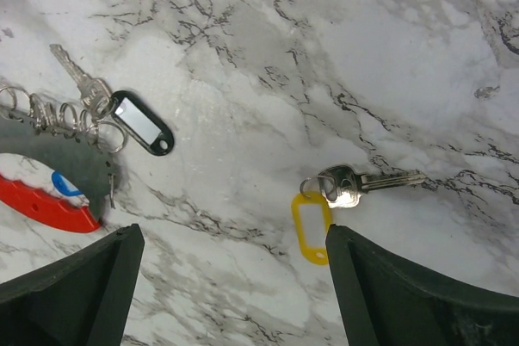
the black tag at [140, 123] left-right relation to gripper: Left
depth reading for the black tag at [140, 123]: 208 millimetres
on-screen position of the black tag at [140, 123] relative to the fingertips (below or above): Above
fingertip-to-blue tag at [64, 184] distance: 168 millimetres
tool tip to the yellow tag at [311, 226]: 69 millimetres
